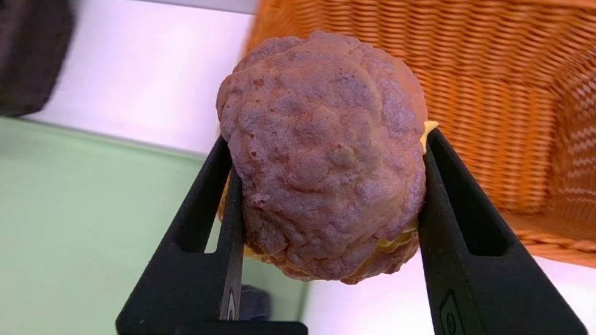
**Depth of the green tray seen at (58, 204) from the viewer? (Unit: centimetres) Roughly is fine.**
39 cm.

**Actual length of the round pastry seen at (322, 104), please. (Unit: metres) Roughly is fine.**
0.07 m.

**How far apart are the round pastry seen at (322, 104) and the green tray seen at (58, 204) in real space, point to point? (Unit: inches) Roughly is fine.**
15 in.

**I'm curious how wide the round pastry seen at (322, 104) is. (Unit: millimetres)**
50 mm.

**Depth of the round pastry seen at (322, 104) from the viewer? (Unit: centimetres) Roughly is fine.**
10 cm.

